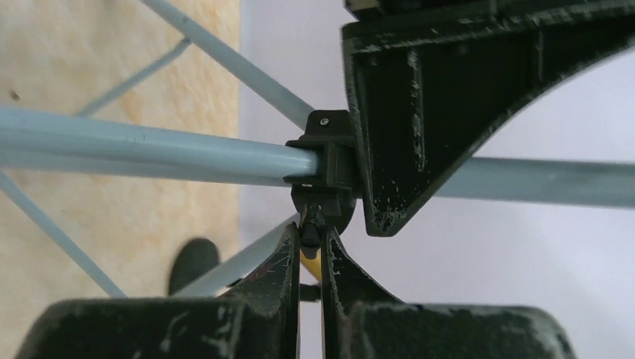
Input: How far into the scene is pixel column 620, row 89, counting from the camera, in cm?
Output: 46.8 cm.
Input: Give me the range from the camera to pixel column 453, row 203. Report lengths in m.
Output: 0.549 m.
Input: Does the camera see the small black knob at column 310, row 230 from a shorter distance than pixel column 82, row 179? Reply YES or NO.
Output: YES.
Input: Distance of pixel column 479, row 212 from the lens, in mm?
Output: 538 mm.
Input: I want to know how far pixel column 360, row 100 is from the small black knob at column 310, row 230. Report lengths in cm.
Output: 5.4 cm.
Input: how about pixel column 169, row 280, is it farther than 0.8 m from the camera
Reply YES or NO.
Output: NO.
